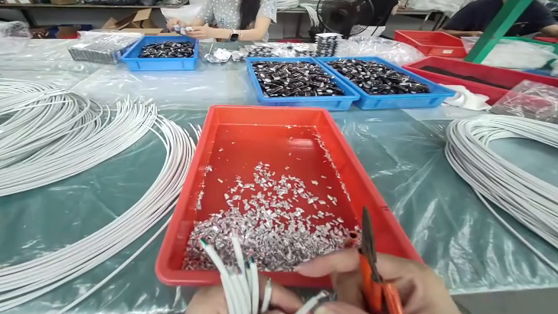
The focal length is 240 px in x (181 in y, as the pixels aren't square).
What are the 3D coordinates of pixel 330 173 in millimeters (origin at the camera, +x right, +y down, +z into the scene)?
(83, 30, 440)

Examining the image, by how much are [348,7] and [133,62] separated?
55.24 inches

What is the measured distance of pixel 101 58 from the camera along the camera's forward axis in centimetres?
67.6

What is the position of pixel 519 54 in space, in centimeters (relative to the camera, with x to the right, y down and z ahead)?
(87.5, -49.9, 89.4)

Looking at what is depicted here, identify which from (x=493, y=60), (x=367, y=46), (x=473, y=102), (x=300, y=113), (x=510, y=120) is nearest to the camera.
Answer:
(x=300, y=113)

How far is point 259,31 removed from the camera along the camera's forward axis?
918mm

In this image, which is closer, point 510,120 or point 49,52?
point 510,120

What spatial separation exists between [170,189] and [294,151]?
23.1 cm

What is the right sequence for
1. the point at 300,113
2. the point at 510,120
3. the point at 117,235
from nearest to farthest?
the point at 117,235
the point at 300,113
the point at 510,120

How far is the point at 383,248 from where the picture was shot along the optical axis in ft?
1.051

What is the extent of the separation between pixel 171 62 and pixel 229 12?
0.523m

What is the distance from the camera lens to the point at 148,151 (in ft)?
1.406

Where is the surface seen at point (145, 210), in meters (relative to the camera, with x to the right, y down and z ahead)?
(-0.182, 0.092, 0.336)

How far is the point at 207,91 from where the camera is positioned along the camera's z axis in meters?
0.623

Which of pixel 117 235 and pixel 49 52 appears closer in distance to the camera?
pixel 117 235

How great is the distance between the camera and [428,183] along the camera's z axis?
45.3 centimetres

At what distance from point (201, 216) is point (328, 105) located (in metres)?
0.426

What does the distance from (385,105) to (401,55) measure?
13.79 inches

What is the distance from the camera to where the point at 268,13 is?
903 mm

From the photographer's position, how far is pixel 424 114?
658 millimetres

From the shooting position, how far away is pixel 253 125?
20.73 inches

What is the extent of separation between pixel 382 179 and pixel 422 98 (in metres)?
0.380
